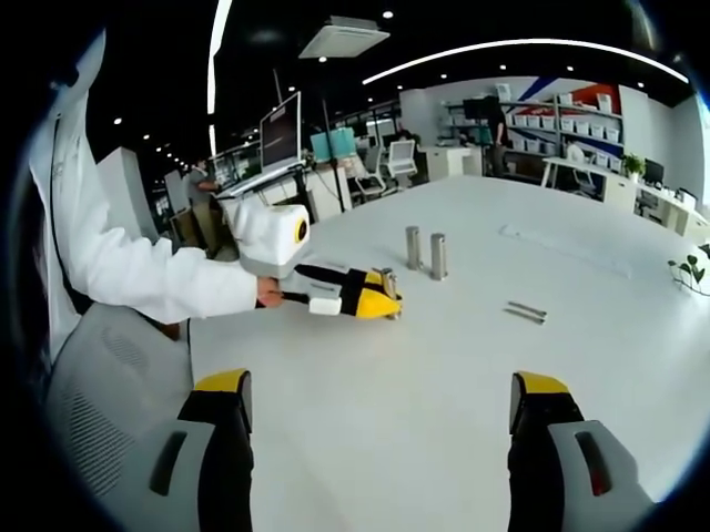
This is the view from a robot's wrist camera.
Point (435, 372) is how far from the camera (feet)? Maybe 0.7 feet.
Work out whether point (321, 135) or point (336, 184) is the more distant one. Point (336, 184).
How far away does point (321, 310) sit from the point where this was shot (feet)? Its depth is about 0.8 feet.
How much farther than point (516, 275) is point (330, 166) from the camera (feet)? Estimated 5.7 feet.
What's the camera's distance to point (368, 128) (feet)? 16.3 feet, roughly.
Judging from the image, how far is point (321, 135) from point (330, 166) (feet)? Straight line: 1.2 feet.
If you stretched a string from point (516, 275) straight to point (368, 128), how long would it be (feet)? That's roughly 19.1 feet.
